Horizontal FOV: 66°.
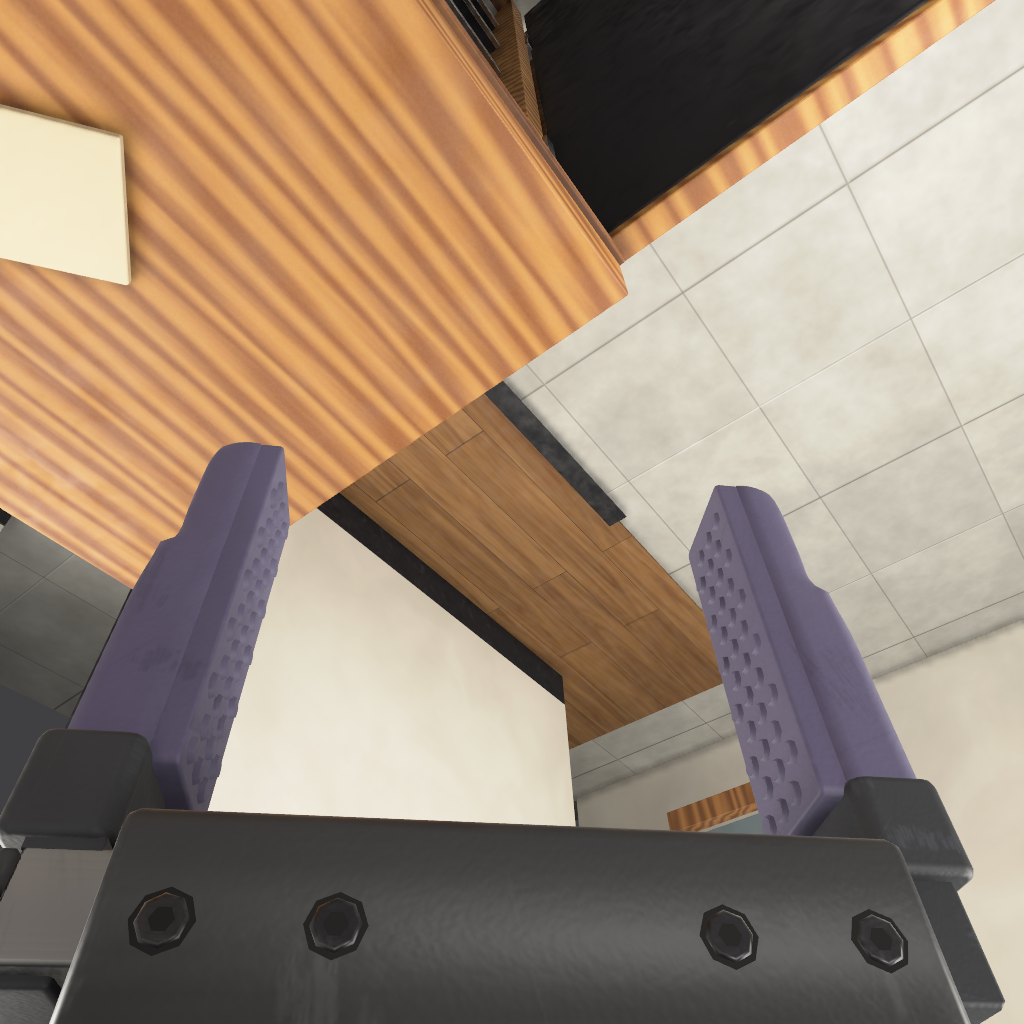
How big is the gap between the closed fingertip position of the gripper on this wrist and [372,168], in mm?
440

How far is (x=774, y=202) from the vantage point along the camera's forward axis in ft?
5.53

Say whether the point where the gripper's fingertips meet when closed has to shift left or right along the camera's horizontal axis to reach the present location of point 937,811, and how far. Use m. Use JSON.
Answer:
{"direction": "right", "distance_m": 0.048}

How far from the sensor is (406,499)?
219.5 centimetres

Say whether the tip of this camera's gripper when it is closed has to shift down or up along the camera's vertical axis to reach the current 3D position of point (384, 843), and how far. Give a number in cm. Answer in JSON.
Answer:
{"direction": "down", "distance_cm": 2.9}

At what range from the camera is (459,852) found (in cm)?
6.6

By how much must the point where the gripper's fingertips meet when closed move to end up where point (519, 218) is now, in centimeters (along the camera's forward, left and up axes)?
(39.5, -0.7, 19.6)

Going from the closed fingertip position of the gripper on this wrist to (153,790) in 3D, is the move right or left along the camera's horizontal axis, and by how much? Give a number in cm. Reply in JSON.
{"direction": "left", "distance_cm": 3.5}

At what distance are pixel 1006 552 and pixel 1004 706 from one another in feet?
1.66

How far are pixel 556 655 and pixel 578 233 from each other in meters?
2.24

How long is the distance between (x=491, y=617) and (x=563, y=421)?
78.2cm

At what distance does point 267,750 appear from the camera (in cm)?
153.4

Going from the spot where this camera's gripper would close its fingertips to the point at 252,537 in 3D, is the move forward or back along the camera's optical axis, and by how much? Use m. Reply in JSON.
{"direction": "back", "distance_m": 0.025}

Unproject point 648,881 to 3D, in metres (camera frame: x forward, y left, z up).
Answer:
(0.066, -0.012, -0.031)

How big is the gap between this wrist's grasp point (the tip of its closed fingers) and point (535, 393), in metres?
1.88

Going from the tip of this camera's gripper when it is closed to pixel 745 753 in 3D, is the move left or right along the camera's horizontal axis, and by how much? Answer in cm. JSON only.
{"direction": "right", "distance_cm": 3.4}

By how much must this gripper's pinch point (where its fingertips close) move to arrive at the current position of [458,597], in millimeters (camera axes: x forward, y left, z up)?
(2294, 164, -267)

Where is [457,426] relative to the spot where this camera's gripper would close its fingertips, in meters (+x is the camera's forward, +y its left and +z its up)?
(1.905, 0.140, 0.222)

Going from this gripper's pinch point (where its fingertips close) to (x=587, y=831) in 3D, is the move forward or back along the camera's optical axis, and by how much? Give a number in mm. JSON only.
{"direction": "back", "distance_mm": 62}

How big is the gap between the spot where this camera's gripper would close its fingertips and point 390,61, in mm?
431
